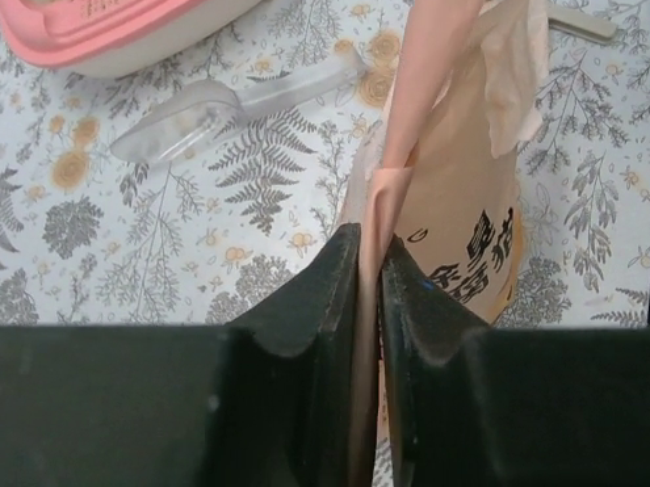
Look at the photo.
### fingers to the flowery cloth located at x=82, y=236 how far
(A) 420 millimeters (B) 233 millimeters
(A)

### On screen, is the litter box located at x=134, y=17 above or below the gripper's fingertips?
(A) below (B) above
(B)

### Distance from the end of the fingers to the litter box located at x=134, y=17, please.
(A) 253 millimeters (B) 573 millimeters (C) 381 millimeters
(C)

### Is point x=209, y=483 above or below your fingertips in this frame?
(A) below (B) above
(A)

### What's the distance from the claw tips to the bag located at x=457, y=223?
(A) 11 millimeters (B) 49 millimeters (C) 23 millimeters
(B)

